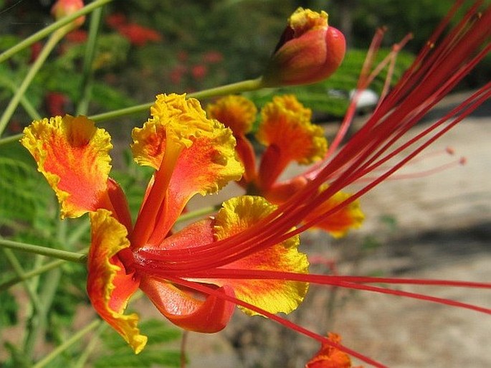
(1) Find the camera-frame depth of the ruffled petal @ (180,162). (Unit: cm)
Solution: 18.8 cm
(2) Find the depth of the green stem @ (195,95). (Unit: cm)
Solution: 18.2 cm
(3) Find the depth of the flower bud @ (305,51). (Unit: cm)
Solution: 19.1 cm
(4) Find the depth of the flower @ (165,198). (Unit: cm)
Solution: 18.2 cm
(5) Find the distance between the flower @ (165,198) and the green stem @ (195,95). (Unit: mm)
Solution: 16 mm
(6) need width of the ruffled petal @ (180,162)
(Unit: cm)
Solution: 1.7 cm
